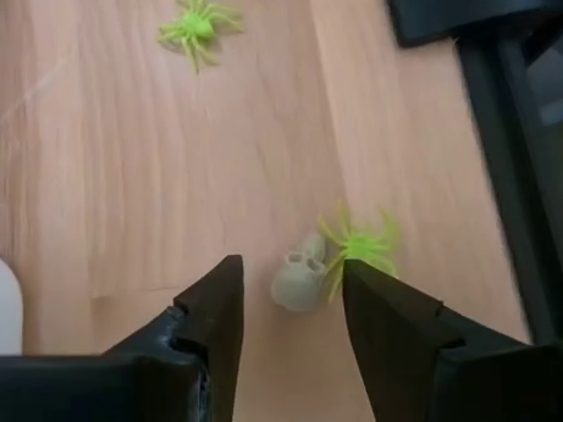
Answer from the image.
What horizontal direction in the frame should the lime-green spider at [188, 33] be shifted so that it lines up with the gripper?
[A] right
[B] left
A
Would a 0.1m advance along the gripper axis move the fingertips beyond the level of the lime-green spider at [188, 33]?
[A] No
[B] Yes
B
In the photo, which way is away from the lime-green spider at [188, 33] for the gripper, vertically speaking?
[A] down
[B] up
A
